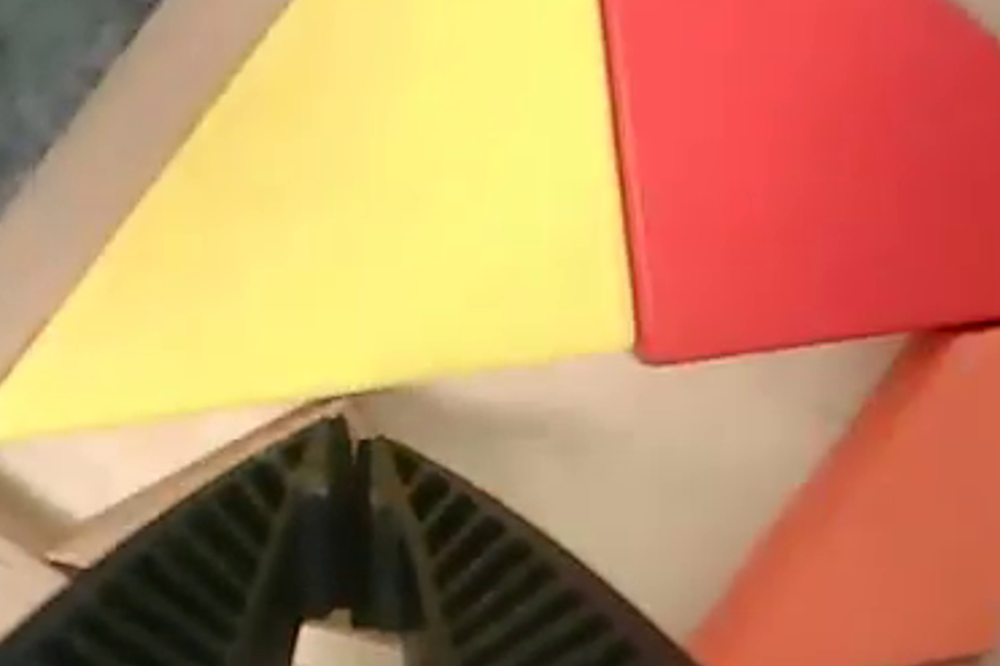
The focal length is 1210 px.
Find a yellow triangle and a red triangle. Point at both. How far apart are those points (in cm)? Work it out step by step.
Yellow triangle: at (392, 206), depth ≈ 12.2 cm
Red triangle: at (845, 165), depth ≈ 12.4 cm
Gap in the image plane ≈ 4.6 cm
Depth gap = 12.4 - 12.2 = 0.2 cm
Total distance = sqrt(gap in the image plane^2 + depth gap^2) = sqrt(4.6^2 + 0.2^2) = 4.6 cm
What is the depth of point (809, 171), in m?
0.124
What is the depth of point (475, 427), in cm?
13.2
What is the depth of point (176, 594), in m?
0.097
